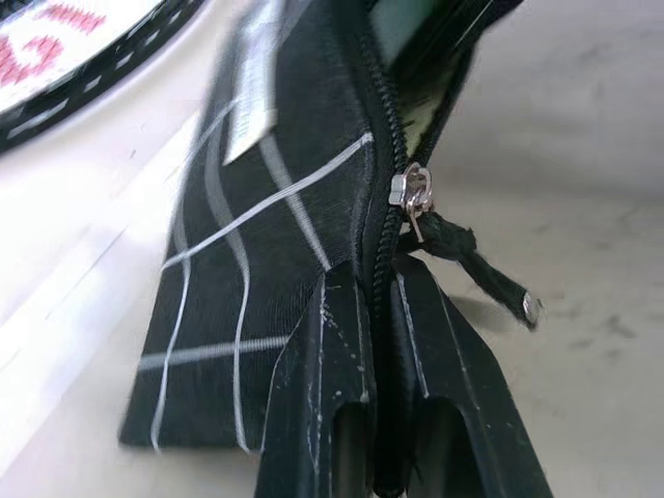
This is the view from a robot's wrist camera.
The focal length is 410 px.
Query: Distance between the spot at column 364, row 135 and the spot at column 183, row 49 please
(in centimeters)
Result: 25.2 cm
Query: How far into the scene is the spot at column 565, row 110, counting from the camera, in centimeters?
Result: 17.0 cm
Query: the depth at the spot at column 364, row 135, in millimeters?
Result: 93 mm
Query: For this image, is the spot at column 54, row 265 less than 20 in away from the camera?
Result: Yes
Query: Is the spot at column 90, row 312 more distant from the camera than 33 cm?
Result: No
